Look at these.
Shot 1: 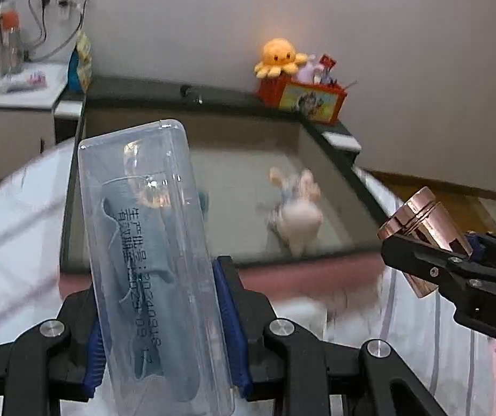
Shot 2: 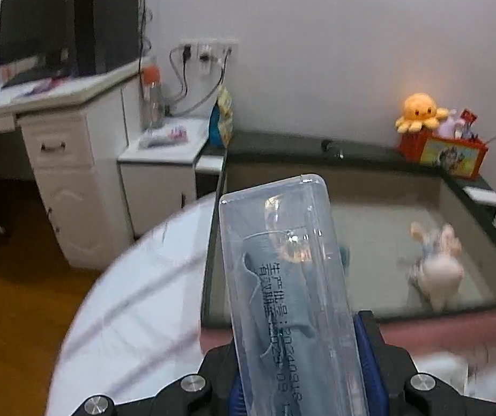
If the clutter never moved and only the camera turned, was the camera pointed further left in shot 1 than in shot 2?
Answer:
No
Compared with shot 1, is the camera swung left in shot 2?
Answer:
Yes
